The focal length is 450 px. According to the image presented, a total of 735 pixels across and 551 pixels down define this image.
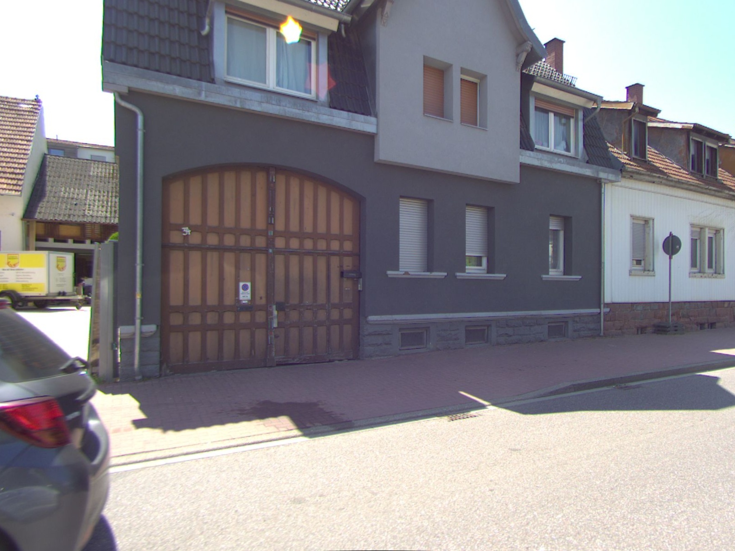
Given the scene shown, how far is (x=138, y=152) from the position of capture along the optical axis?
6993 mm

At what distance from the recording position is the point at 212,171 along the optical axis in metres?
7.79

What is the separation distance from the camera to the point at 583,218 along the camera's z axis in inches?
479

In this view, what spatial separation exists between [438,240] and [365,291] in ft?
6.86

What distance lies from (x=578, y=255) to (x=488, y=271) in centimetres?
329

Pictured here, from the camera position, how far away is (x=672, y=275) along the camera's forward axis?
14.4 metres

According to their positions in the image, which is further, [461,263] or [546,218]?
[546,218]

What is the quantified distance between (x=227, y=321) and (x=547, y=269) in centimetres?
833

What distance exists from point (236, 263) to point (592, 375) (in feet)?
20.6

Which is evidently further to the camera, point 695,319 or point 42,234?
point 42,234

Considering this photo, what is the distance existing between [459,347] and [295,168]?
494 cm

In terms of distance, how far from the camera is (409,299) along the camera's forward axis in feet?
30.8

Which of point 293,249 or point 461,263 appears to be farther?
point 461,263

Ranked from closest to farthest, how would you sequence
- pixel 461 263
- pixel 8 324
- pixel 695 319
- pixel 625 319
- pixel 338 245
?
1. pixel 8 324
2. pixel 338 245
3. pixel 461 263
4. pixel 625 319
5. pixel 695 319

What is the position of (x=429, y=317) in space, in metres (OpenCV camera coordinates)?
(1.33, 0.85, 9.64)

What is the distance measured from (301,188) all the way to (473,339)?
5.13 meters

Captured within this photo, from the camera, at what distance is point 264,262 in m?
8.19

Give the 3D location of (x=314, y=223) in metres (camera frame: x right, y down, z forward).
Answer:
(-1.00, -0.95, 8.69)

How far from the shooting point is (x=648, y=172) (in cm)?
1316

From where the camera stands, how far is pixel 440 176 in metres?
9.81

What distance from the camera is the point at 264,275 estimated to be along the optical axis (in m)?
8.23

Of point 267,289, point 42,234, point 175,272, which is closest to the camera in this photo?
point 175,272

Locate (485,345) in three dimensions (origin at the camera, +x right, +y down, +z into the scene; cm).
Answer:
(260, 150, 988)
